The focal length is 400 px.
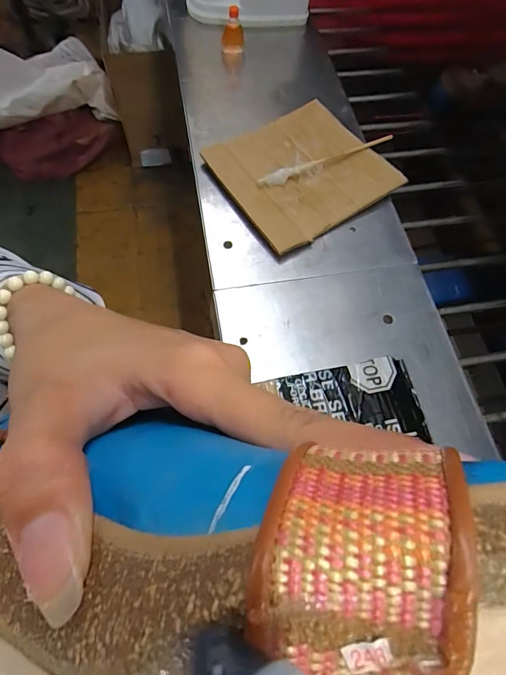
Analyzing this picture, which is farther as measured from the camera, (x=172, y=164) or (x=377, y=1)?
(x=172, y=164)

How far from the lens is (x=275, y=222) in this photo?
46.4 centimetres

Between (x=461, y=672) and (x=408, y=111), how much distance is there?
0.74 m

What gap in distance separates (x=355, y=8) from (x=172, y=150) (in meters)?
0.81

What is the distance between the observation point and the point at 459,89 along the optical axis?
0.59 meters

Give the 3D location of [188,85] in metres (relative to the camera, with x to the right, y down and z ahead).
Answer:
(-0.093, -0.366, 0.550)

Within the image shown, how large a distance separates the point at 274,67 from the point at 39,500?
0.71 meters

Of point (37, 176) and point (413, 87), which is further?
point (37, 176)

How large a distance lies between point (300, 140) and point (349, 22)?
397 millimetres

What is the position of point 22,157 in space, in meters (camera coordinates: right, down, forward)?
(-0.853, -0.672, 1.410)

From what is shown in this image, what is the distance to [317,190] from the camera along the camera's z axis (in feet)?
1.60

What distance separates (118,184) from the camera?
4.772ft

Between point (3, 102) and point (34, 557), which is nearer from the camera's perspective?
point (34, 557)

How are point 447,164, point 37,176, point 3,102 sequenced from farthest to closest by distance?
point 37,176
point 3,102
point 447,164

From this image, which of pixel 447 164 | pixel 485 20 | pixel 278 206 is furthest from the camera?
pixel 485 20

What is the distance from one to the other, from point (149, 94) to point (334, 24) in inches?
28.22

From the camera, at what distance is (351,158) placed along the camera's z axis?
50.1 centimetres

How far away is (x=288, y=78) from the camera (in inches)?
24.28

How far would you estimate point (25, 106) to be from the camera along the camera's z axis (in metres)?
1.28

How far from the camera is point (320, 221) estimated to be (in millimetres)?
464

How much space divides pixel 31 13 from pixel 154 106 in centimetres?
106.7

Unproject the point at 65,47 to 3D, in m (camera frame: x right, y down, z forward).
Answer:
(-0.747, -1.155, 1.480)

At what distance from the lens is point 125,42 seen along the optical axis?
1.16m
